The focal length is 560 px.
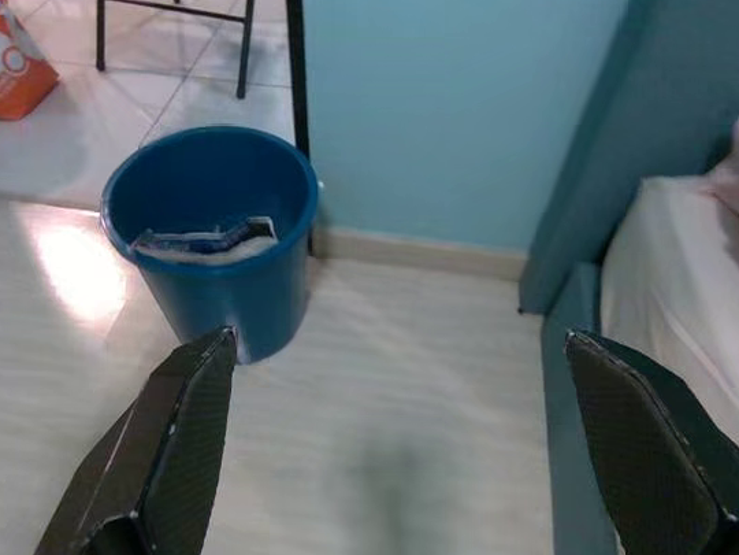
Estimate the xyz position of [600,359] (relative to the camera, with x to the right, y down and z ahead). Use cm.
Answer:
(4.0, 1.4, 9.9)

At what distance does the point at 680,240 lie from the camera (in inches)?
22.98

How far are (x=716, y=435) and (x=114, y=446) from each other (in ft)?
0.269

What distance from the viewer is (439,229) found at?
956 millimetres

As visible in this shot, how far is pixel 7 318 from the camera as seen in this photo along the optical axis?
0.905 m

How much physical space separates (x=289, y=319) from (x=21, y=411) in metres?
0.414

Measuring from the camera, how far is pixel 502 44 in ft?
2.274

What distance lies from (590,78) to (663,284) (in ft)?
0.952

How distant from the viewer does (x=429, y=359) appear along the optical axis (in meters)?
0.892

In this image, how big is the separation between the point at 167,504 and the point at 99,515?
0.010m

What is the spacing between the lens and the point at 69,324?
90.4 cm

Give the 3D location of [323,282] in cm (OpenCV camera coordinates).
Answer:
(-8.0, 1.0, 97.8)

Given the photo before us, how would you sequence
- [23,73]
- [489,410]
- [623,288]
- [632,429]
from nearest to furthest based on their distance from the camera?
1. [632,429]
2. [623,288]
3. [489,410]
4. [23,73]

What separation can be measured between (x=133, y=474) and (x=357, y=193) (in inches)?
33.83

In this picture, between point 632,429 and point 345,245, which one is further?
point 345,245

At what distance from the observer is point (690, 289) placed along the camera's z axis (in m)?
0.538

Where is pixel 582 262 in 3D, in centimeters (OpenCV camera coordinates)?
(30.8, -2.2, 82.2)

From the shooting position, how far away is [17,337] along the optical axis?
88.5 centimetres

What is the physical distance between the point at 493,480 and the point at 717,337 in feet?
1.317

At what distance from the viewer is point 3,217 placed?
1.043 metres

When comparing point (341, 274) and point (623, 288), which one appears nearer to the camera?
point (623, 288)

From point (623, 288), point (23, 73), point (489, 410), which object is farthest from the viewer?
point (23, 73)
